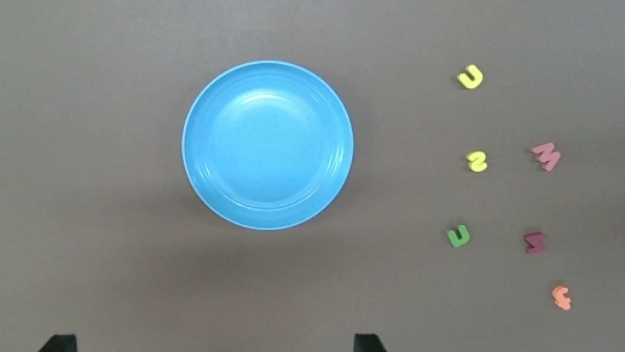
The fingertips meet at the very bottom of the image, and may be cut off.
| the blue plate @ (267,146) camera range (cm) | 56.2 |
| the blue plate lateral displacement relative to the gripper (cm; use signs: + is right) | 3.5 |
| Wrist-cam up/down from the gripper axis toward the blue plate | up |
